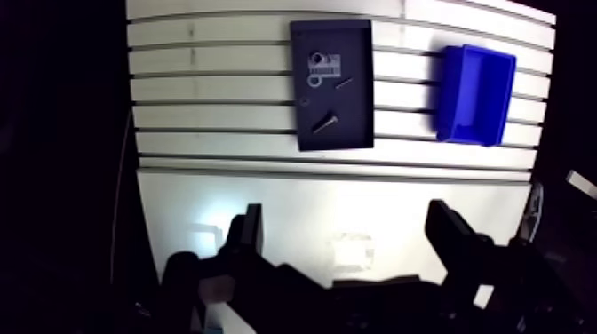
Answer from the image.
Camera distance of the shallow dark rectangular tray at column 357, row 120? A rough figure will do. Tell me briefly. The shallow dark rectangular tray at column 357, row 120 is at a depth of 56 centimeters.
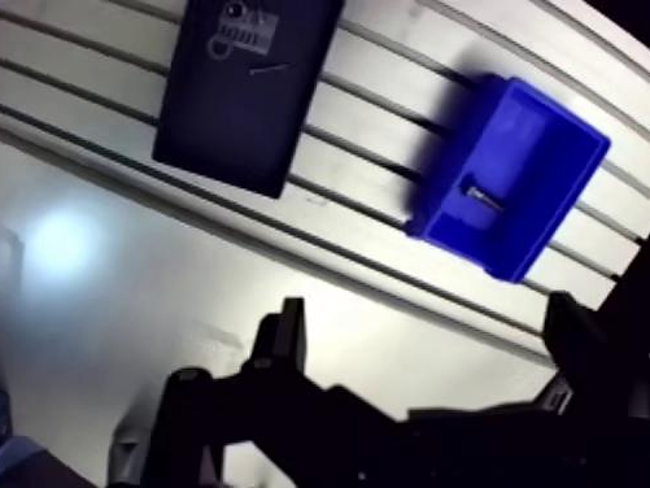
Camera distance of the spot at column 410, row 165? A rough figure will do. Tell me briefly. The spot at column 410, row 165 is at a depth of 45 centimeters.
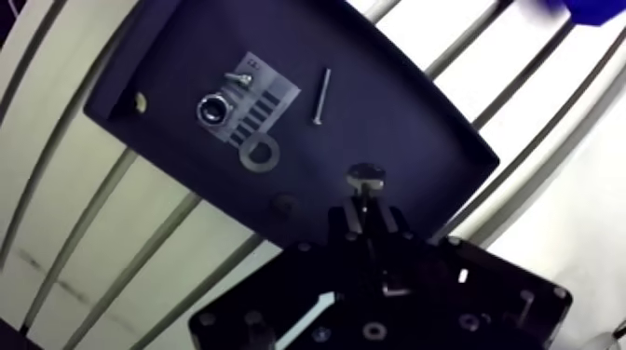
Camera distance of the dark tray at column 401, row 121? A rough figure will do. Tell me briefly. The dark tray at column 401, row 121 is at a depth of 21 centimeters.
